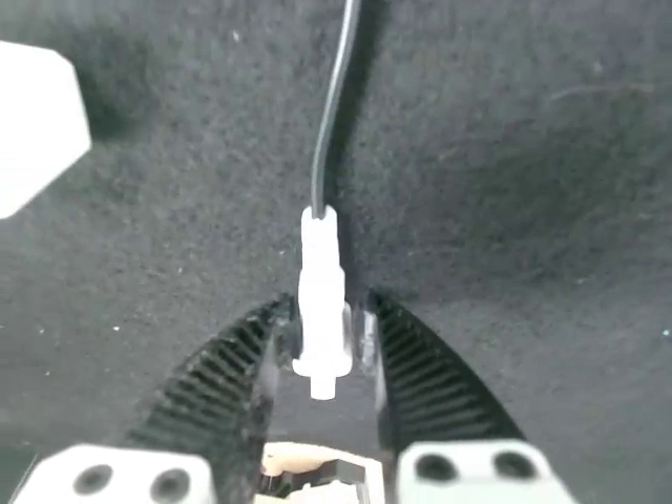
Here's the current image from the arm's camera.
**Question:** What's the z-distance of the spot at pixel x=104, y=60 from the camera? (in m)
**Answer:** 0.092 m.

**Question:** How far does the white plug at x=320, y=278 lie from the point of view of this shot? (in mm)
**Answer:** 109 mm.

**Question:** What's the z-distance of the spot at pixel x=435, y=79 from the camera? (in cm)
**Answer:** 8.9 cm.

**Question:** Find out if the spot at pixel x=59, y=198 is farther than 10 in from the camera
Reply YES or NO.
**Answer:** NO.

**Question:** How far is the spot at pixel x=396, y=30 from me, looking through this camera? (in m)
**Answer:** 0.084 m.

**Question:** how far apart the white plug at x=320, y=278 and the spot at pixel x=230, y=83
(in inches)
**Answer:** 1.8 in.

